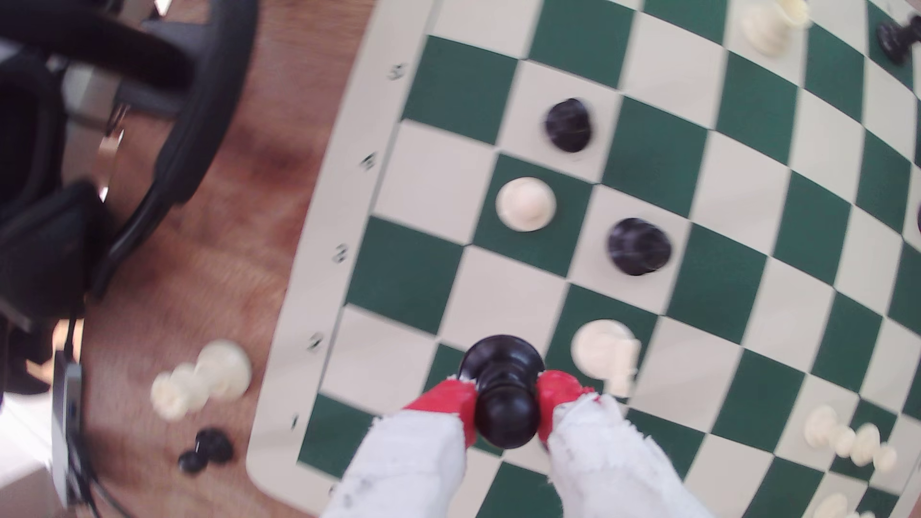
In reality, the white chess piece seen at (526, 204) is 2.1 centimetres wide.
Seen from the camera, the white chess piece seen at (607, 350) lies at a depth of 20.3 centimetres.
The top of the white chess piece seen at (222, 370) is 5.1 centimetres above the tabletop.
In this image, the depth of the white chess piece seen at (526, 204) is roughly 20.4 centimetres.
